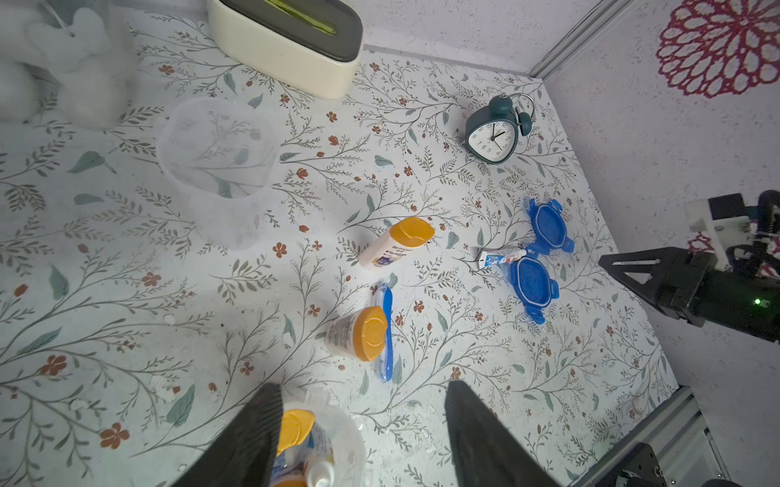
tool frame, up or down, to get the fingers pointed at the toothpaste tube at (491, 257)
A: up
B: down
B
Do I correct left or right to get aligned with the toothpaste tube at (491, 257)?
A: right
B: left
A
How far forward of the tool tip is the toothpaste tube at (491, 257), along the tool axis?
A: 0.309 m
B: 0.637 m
A
